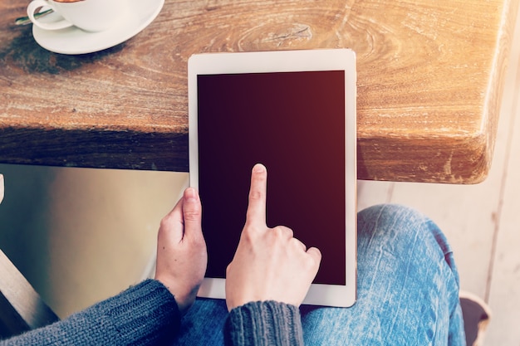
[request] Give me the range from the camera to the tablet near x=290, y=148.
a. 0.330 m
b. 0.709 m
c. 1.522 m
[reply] b
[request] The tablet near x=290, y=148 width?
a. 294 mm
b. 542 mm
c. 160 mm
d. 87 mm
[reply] c
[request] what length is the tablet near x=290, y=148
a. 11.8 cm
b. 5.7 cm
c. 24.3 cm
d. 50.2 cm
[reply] c
